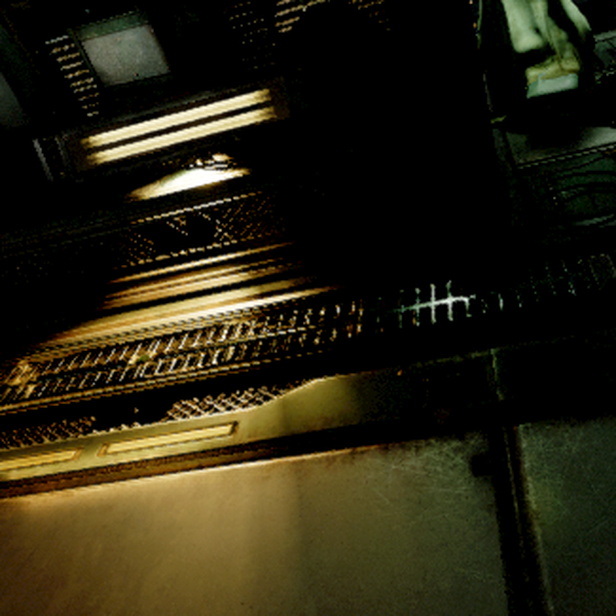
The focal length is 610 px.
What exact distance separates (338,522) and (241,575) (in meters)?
0.36

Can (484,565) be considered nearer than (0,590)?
Yes

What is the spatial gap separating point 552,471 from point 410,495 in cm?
49

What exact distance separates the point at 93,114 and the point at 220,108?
2.10 metres

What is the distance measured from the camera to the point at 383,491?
2088mm

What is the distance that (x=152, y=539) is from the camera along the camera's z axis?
7.53 feet

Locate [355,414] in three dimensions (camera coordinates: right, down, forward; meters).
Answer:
(0.20, 0.44, 2.41)

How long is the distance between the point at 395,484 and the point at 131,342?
1972 mm

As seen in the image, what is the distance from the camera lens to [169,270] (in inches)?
159

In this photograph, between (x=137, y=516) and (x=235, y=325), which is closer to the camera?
(x=137, y=516)

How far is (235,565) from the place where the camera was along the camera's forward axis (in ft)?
6.74

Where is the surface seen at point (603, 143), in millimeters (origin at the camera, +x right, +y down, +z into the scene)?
(1868, -1027, 3710)

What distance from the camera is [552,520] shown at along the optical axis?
176cm

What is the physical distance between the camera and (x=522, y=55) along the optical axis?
4.23m

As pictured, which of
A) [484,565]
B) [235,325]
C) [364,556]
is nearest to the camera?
[484,565]

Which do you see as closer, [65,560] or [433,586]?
[433,586]

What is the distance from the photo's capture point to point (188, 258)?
3995 millimetres

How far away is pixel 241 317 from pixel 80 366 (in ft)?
3.09

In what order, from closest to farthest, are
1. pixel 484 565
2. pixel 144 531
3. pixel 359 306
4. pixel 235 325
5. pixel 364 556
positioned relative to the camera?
1. pixel 484 565
2. pixel 364 556
3. pixel 144 531
4. pixel 359 306
5. pixel 235 325

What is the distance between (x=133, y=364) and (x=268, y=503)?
1455mm

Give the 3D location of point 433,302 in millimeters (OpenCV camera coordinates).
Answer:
(617, -18, 2904)

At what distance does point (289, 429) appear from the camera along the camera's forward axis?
2.47m

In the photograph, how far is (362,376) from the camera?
259 centimetres
